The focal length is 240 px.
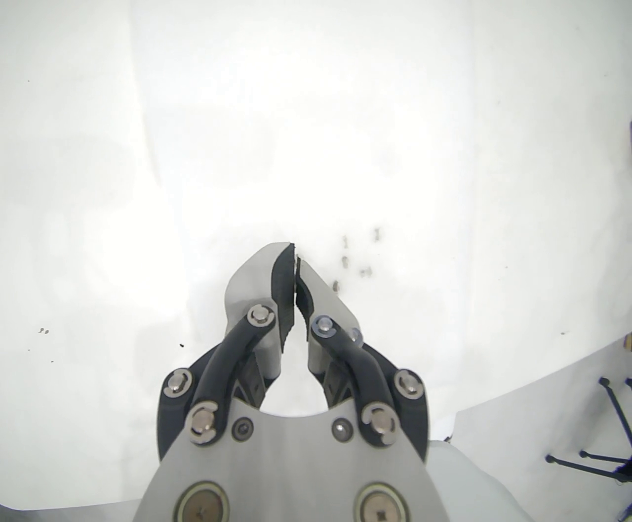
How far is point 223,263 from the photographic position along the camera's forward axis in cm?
14.7

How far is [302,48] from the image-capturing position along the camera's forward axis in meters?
0.127

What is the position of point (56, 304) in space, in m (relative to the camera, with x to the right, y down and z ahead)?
(-0.148, 0.025, 0.135)

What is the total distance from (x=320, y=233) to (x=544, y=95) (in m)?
0.201

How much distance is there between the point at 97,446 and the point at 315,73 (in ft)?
0.984

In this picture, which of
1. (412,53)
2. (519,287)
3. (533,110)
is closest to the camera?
(412,53)

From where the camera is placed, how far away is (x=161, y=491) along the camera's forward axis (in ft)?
0.156

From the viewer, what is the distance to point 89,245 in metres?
0.131

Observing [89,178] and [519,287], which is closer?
[89,178]

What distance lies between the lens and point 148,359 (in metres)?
0.154

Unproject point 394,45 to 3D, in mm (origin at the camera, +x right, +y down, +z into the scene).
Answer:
(58, -132, 134)

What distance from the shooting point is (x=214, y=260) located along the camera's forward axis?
14.6 cm

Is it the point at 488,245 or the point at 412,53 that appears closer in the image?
the point at 412,53

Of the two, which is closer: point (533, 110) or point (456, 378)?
point (533, 110)

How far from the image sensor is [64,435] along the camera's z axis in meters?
0.158

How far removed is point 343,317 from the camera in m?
0.095

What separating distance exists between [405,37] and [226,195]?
0.145 m

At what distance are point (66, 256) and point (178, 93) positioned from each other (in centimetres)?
11.2

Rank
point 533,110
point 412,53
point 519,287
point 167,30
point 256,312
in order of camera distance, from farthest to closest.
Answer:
point 519,287, point 533,110, point 412,53, point 167,30, point 256,312

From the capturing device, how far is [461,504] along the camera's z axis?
0.227m

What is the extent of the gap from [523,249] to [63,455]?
1.340 feet

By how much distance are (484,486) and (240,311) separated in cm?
37.4

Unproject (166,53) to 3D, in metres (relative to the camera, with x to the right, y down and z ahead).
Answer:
(-0.069, -0.110, 0.116)
